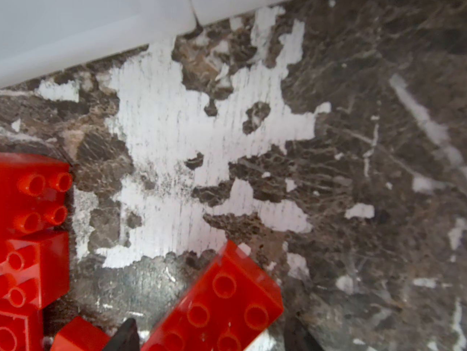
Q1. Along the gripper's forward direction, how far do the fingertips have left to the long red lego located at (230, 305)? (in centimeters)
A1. 0.6 cm

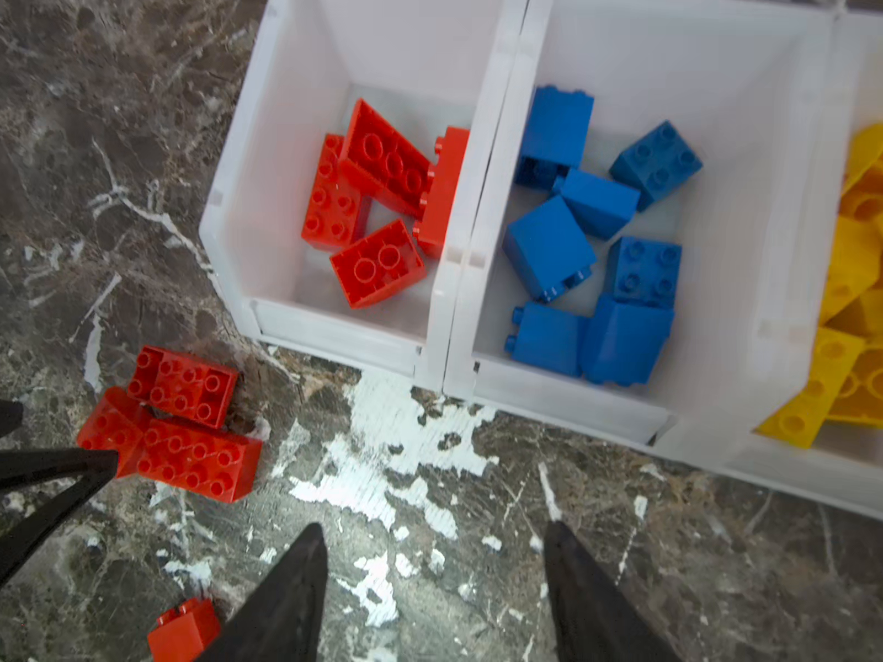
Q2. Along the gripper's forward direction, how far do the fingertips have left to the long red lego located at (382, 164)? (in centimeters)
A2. 16.4 cm

